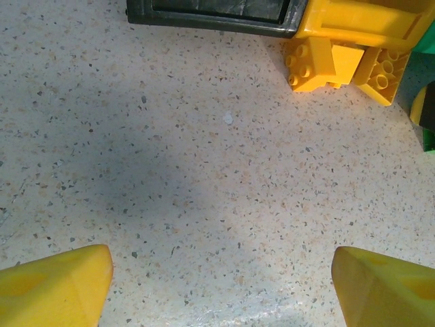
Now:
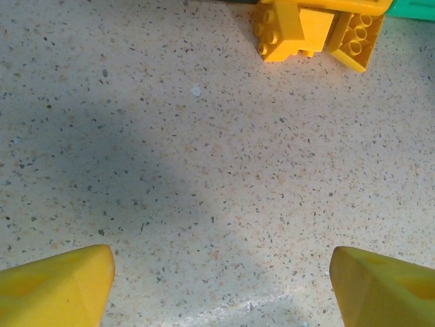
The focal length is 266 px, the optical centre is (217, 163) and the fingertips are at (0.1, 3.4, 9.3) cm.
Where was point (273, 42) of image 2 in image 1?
[305, 76]
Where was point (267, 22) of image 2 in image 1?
[300, 55]
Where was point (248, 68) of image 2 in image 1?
[278, 97]
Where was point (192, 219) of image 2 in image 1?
[220, 244]
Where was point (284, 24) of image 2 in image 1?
[317, 59]
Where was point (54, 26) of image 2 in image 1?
[98, 53]
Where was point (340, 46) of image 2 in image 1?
[368, 81]
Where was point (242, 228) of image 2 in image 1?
[267, 254]
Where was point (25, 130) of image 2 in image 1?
[68, 153]
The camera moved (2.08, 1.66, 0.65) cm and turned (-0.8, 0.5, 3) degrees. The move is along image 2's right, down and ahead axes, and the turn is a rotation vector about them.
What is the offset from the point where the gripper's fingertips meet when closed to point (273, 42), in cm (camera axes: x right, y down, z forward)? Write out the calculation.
In image 1: (305, 76)
Lens distortion: small
Corrected for the turn = (305, 76) rotated by (0.8, -0.5, -3) degrees = (298, 68)
Shift in y = 68 - 42 = 26 px
Pixels from centre = 68 - 163 = -95 px
Depth = (focal length · move down - pixels from centre · move ahead) / shift = (266 · 1.66 - (-95) · 0.65) / 26 = (441.56 - (-61.75)) / 26 = 503.31 / 26 = 19.4 cm
Right of the camera = (x - centre x) · depth / focal length = (273 - 217) · 19.4 / 266 = 4.1 cm
Down from the camera = (y - centre y) · depth / focal length = (42 - 163) · 19.4 / 266 = -8.8 cm
Offset = (right, down, depth) - fingertips = (4.1, -8.8, 19.4) - (0.1, 3.4, 9.3) = (4.0, -12.2, 10.1) cm
Between the fingers? no
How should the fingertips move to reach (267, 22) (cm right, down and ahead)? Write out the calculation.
In image 1: (300, 55)
Lens distortion: small
Corrected for the turn = (300, 55) rotated by (0.8, -0.5, -3) degrees = (292, 47)
Shift in x = 292 - 267 = 25 px
Pixels from centre = 292 - 217 = 75 px
Depth = (focal length · move right - pixels from centre · move ahead) / shift = (266 · 2.08 - 75 · 0.65) / 25 = (553.28 - 48.75) / 25 = 504.53 / 25 = 20.2 cm
Right of the camera = (x - centre x) · depth / focal length = (267 - 217) · 20.2 / 266 = 3.8 cm
Down from the camera = (y - centre y) · depth / focal length = (22 - 163) · 20.2 / 266 = -10.7 cm
Offset = (right, down, depth) - fingertips = (3.8, -10.7, 20.2) - (0.1, 3.4, 9.3) = (3.7, -14.1, 10.9) cm
Between the fingers? no
